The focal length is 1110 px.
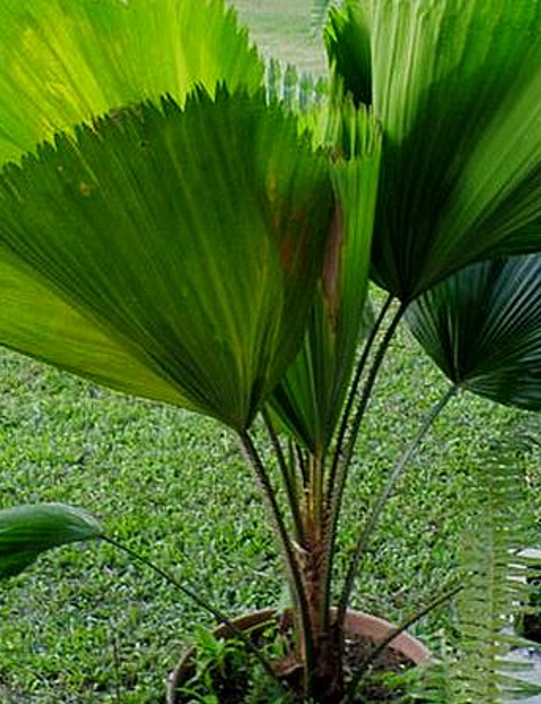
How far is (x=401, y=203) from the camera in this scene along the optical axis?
39.2 inches

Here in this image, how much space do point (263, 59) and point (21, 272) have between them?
12.5 inches

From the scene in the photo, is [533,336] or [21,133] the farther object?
[533,336]

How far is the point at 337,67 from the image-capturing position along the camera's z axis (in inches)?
43.1

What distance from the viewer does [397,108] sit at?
95 cm

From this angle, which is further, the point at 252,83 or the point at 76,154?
the point at 252,83

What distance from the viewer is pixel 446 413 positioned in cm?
270

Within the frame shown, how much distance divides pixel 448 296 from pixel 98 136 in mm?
583

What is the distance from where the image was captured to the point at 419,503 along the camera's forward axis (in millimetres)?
2291

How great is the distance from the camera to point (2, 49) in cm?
86

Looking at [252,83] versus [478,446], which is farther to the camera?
[478,446]

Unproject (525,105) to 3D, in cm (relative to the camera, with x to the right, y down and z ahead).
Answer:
(21, -20, 89)

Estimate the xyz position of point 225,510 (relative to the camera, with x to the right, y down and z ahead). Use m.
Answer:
(-0.09, 0.32, 2.29)

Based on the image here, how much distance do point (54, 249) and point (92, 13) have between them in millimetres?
185

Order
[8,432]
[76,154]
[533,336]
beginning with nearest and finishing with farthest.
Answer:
[76,154] → [533,336] → [8,432]

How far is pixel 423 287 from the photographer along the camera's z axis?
1060mm

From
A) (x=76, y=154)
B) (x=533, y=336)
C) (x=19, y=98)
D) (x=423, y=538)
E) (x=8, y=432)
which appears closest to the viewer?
(x=76, y=154)

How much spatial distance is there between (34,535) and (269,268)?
1.48ft

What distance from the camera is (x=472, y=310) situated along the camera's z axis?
122cm

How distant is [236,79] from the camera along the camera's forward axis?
0.92 meters

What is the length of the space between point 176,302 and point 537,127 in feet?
1.08

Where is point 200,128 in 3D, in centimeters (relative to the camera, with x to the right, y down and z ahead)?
(-5, -15, 74)

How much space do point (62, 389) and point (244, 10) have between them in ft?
26.0
